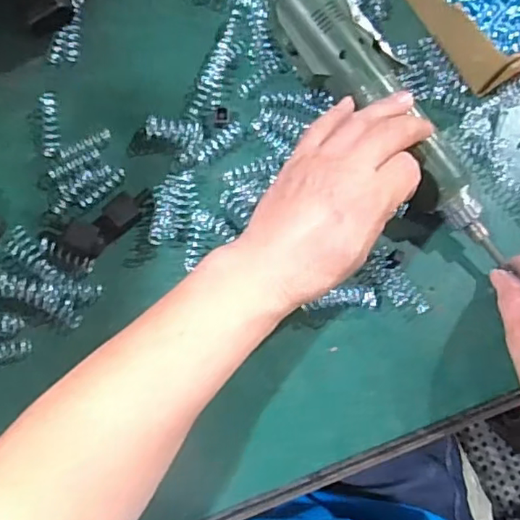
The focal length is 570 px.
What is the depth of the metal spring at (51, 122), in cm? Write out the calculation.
Endpoints: (47, 92), (51, 159)
Physical size ~ 4.7 cm
Size in pixels = sqrt((51 - 47)**2 + (159 - 92)**2) = 67 px
Depth = focal length * physical size / size in pixels = 570 * 4.7 / 67 = 40.0 cm
